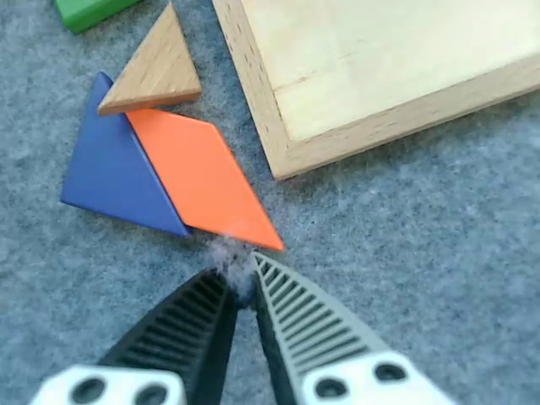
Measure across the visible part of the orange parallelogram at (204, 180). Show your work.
True size ≈ 2.5 cm
Edges: (171, 200), (237, 162)
Apparent size = √((237 - 171)² + (200 - 162)²) = 76 px
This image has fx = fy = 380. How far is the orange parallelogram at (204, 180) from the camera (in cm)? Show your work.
Depth = focal length · true size / apparent size = 380 · 2.5 / 76 = 12.5 cm
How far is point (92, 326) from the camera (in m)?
0.14
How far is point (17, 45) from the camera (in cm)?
14.6
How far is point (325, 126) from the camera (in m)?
0.13
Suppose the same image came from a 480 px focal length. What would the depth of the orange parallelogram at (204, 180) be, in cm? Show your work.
Depth = focal length · true size / apparent size = 480 · 2.5 / 76 = 15.8 cm
